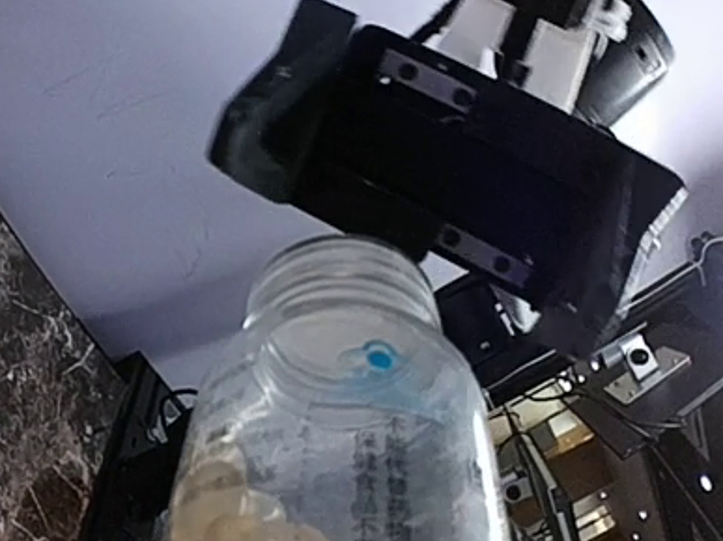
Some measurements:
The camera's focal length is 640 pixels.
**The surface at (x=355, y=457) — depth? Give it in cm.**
I'd say 7.6 cm.

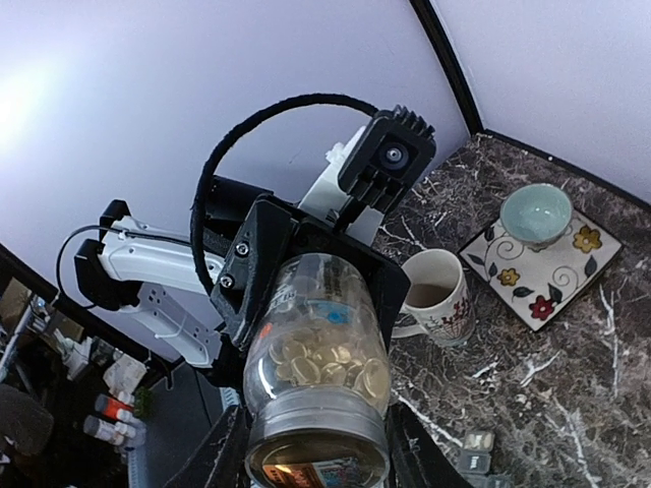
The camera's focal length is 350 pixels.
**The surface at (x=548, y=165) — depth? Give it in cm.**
I'd say 57.3 cm.

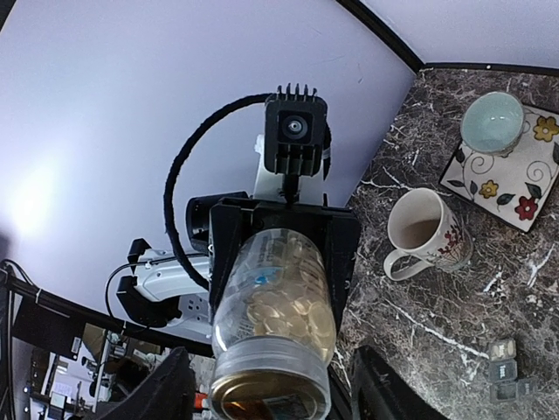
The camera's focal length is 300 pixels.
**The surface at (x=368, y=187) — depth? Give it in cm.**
I'd say 68.5 cm.

